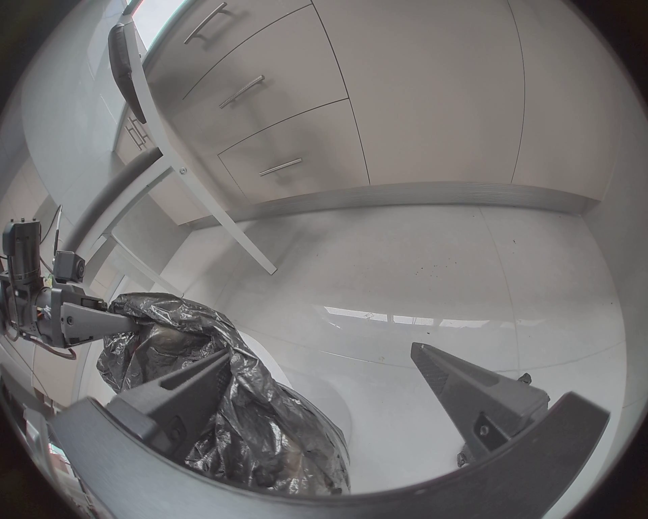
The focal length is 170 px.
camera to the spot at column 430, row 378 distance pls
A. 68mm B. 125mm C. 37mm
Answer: A. 68mm
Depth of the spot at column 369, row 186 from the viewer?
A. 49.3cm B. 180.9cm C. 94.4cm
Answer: A. 49.3cm
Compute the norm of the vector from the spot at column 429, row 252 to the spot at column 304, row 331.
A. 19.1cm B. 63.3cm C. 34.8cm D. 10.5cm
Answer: C. 34.8cm
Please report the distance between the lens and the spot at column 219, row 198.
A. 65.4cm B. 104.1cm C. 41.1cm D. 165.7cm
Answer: A. 65.4cm
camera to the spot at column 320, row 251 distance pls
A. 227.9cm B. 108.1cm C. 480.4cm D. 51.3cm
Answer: D. 51.3cm
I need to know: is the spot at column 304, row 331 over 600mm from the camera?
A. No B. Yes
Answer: A. No
